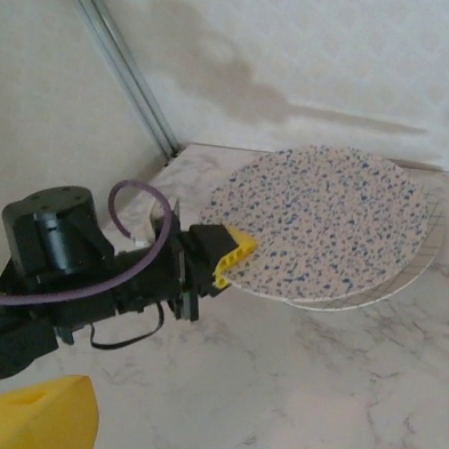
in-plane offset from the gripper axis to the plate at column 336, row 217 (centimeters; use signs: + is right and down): (6.9, 13.3)
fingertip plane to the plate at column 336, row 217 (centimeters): 40.6
